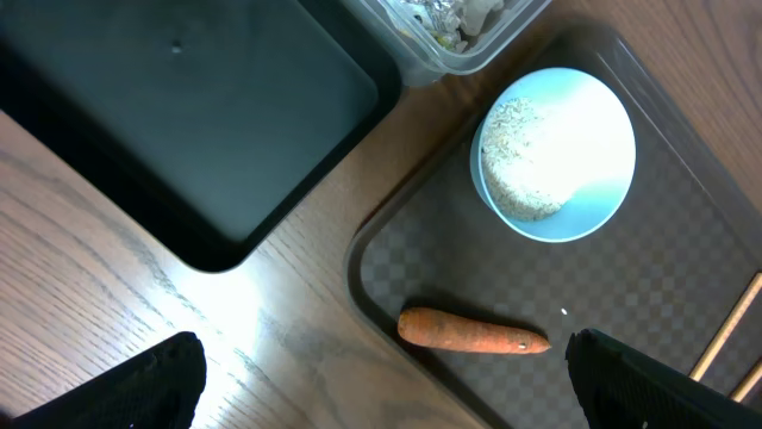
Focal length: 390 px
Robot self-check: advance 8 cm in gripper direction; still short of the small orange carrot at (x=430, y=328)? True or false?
True
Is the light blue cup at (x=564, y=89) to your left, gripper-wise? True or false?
False
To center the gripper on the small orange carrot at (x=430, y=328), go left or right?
Right
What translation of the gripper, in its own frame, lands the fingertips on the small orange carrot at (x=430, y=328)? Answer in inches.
Right by 1 in, down by 5 in, forward by 6 in
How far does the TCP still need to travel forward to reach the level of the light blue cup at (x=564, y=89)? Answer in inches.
9 in
